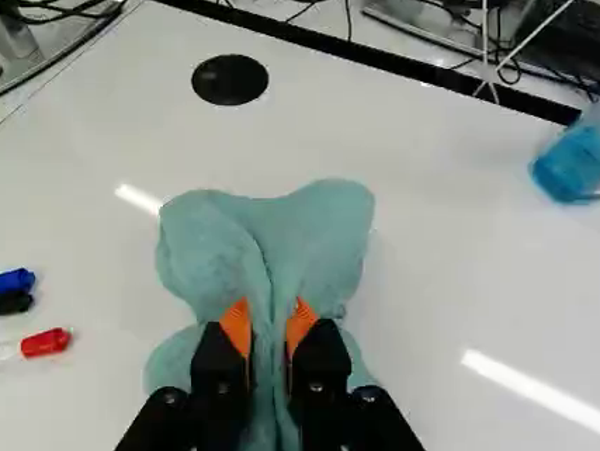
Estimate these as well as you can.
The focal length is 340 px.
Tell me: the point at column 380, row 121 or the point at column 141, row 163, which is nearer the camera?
The point at column 141, row 163
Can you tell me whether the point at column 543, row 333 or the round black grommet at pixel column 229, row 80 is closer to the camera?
The point at column 543, row 333
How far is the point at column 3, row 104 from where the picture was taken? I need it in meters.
~0.417 meters
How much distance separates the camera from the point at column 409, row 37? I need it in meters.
~0.455 meters
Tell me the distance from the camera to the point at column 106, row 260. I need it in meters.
~0.269 meters
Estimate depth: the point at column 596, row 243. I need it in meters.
~0.325 meters
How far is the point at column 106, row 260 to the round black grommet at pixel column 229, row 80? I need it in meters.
~0.249 meters
